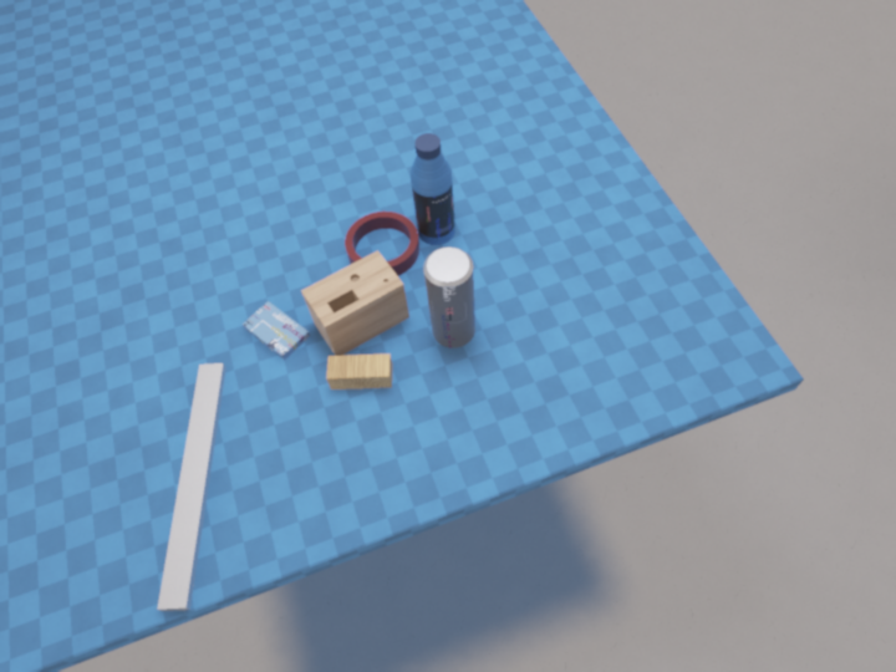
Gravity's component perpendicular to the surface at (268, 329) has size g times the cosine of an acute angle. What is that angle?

0 deg

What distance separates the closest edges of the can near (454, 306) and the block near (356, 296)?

3 centimeters

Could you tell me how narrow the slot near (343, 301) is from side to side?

2 centimeters

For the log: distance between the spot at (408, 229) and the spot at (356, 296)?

15 centimeters

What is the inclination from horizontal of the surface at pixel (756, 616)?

0 deg

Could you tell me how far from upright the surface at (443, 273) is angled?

90 deg

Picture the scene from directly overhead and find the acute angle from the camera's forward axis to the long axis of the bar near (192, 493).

3 deg

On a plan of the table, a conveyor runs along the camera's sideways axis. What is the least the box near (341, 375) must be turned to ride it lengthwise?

1 deg

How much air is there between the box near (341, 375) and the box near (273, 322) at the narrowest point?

5 centimeters

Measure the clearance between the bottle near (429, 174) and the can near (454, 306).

11 centimeters

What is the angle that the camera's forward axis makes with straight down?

32 deg

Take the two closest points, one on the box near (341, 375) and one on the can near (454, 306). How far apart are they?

6 centimeters

